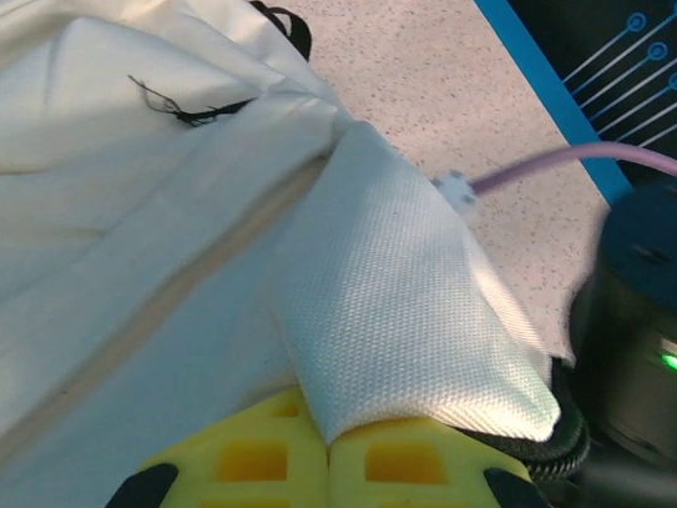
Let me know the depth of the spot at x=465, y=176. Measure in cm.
I'd estimate 45.6 centimeters.
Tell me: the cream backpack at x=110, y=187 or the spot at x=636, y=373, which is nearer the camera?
Closer: the spot at x=636, y=373
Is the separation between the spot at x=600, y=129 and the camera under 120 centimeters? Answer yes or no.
yes
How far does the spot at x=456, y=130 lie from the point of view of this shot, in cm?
Around 47.2 centimeters.
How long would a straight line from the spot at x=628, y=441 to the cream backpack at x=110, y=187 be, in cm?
It's about 28.5 centimeters.
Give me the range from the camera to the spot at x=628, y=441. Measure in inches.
It's 5.4 inches away.
